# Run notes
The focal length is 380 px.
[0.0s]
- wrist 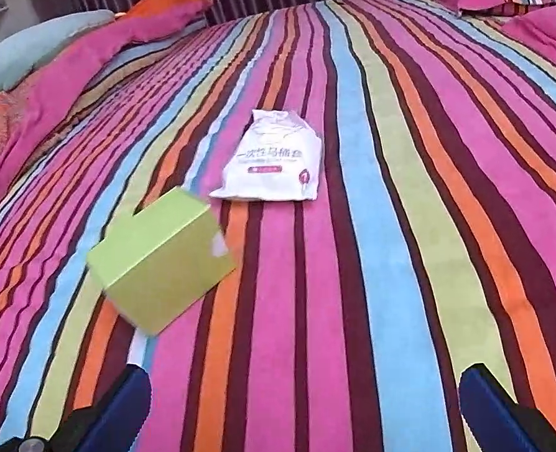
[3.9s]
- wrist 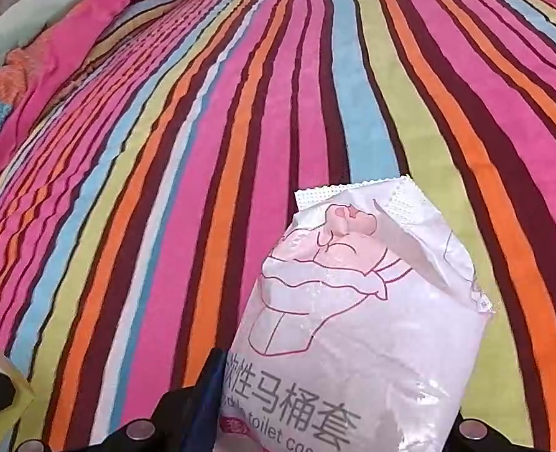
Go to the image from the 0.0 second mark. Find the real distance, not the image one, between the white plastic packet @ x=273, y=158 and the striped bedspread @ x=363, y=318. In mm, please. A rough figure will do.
152mm.

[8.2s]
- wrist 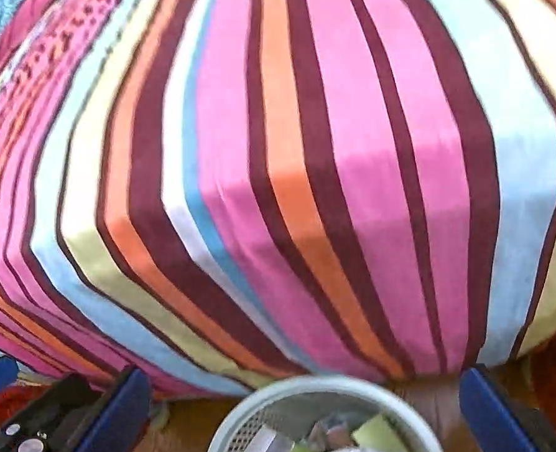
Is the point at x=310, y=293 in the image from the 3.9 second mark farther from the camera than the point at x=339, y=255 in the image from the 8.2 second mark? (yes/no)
No.

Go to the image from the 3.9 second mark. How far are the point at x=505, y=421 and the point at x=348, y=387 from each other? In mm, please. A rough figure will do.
104mm.

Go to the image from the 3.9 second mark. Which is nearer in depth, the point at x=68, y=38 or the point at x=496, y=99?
The point at x=496, y=99.

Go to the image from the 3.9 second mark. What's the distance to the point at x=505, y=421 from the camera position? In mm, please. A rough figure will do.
121mm.

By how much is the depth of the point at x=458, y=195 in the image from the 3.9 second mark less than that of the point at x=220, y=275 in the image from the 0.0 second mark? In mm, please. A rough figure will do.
48mm.

